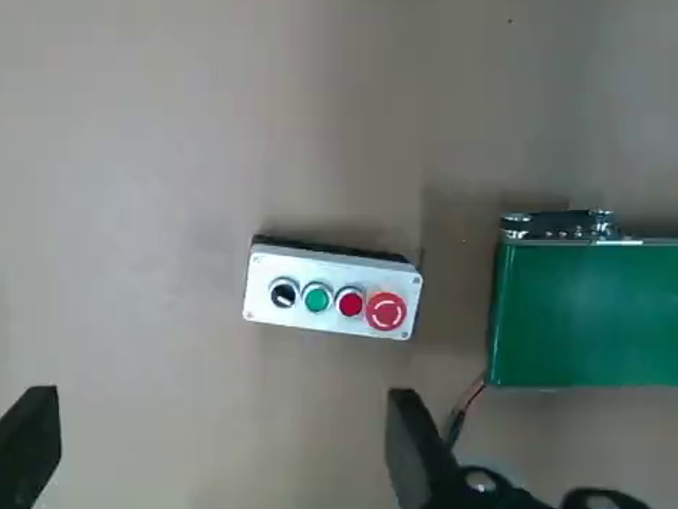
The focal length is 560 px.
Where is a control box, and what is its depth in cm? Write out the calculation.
Location: (303, 286)
Edge pixels: (247, 277), (418, 300)
Span in the image = √((418 − 247)² + (300 − 277)²) = 173 px
Physical span ≈ 17.0 cm
Distance = focal length × physical span / span in the image = 560 × 17.0 / 173 = 55.0 cm
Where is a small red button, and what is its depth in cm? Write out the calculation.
Location: (387, 309)
Edge pixels: (367, 311), (407, 311)
Span in the image = 407 − 367 = 40 px
Physical span ≈ 3.9 cm
Distance = focal length × physical span / span in the image = 560 × 3.9 / 40 = 54.6 cm
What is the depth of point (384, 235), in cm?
60.3
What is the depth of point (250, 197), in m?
0.593
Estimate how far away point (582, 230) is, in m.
0.559
